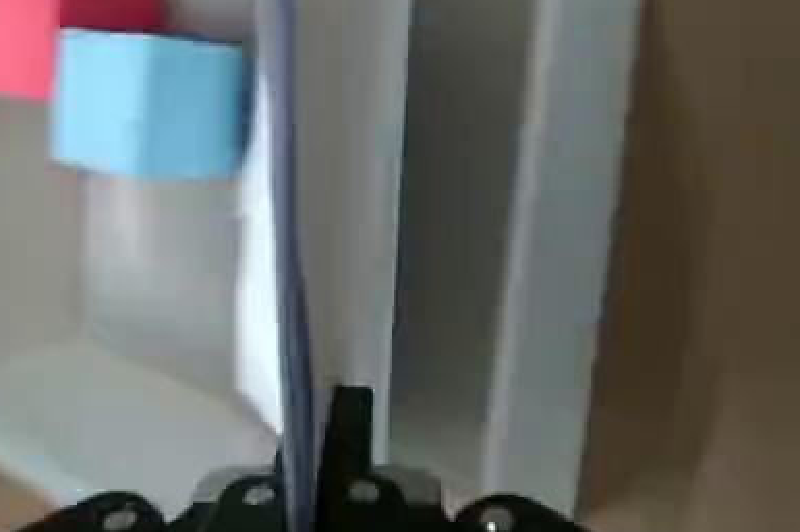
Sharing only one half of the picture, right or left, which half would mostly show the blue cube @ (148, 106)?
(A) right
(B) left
(B) left
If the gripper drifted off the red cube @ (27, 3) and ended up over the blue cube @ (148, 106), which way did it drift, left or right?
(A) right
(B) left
(A) right
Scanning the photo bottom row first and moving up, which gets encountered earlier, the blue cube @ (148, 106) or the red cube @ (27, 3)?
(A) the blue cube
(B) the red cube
(A) the blue cube
